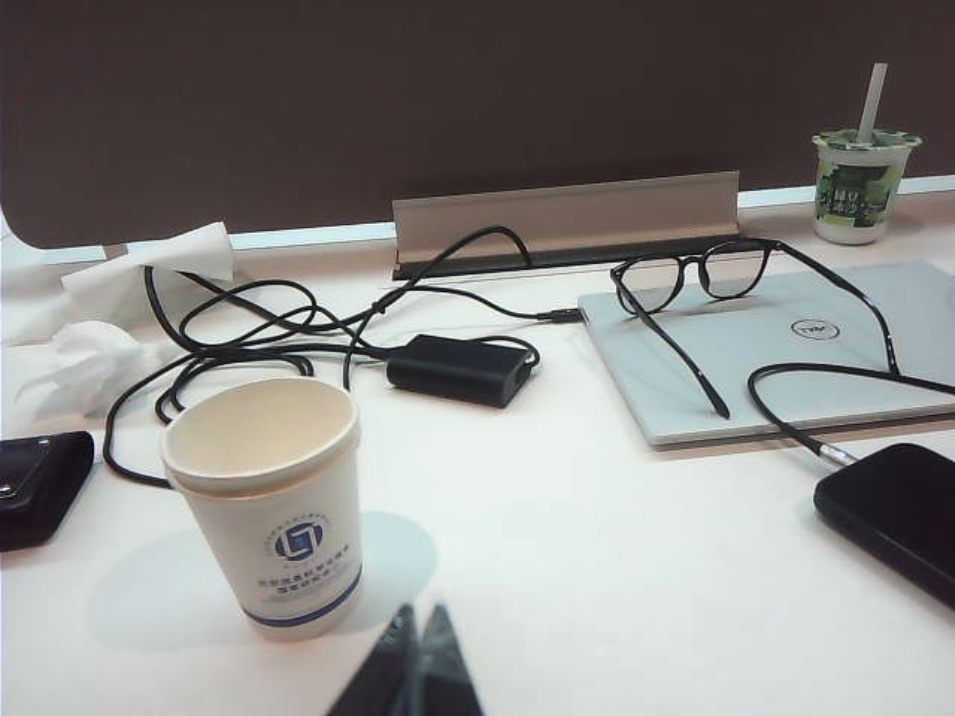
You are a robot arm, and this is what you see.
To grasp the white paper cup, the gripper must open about 6 centimeters.
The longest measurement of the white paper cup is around 11 centimeters.
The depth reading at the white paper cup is 25 centimeters.
